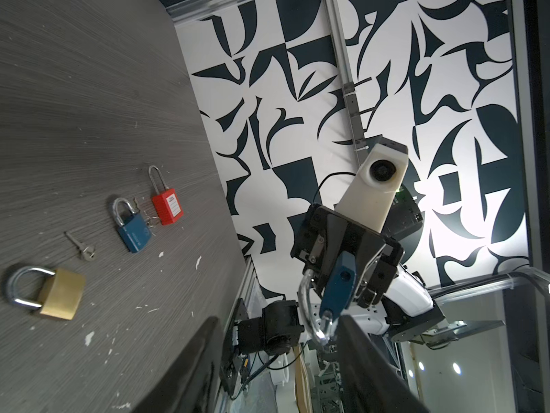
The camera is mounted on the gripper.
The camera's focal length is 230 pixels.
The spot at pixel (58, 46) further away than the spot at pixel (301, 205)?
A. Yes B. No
B.
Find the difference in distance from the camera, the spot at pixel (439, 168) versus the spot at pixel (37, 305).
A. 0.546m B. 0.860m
A.
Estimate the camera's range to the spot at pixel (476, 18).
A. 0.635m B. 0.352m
A.
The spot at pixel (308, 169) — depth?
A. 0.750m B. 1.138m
A.
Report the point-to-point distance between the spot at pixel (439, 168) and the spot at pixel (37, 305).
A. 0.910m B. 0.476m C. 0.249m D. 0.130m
A.
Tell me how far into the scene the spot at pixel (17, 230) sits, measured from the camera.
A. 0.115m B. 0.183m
B.
